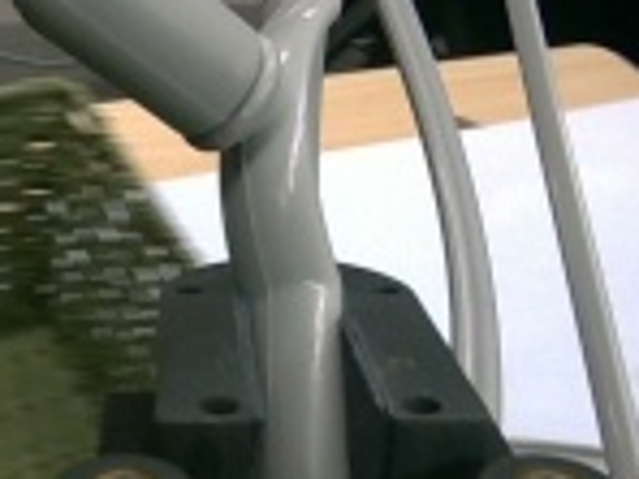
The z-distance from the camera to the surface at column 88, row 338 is 37.1 centimeters.
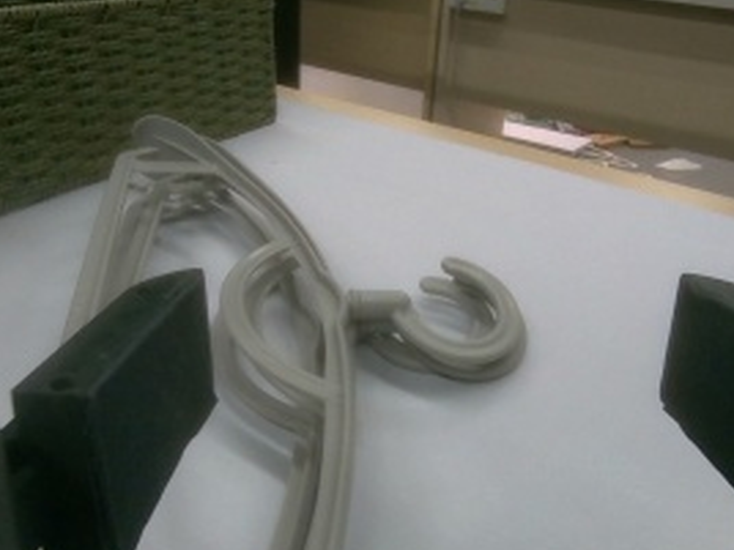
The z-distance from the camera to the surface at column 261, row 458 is 22.3 centimeters.
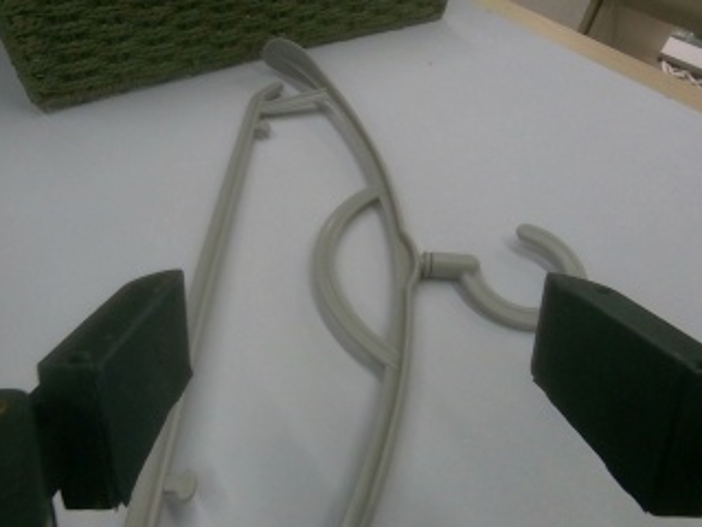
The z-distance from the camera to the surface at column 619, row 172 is 31.9 centimeters.
